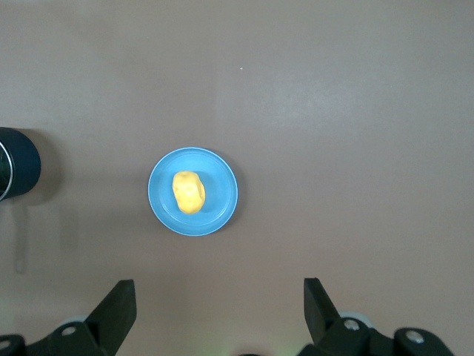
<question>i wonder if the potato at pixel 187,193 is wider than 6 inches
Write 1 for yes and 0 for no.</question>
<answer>0</answer>
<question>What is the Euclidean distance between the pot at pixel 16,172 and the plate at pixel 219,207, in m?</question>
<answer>Close to 0.422 meters.</answer>
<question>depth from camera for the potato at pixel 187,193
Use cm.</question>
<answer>It's about 59.6 centimeters away.</answer>
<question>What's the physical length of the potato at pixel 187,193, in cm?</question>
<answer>It measures roughly 9.3 centimeters.</answer>
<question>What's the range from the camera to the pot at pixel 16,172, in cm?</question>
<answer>About 57.9 centimeters from the camera.</answer>
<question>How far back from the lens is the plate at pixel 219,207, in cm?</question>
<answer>I'd estimate 64.3 centimeters.</answer>
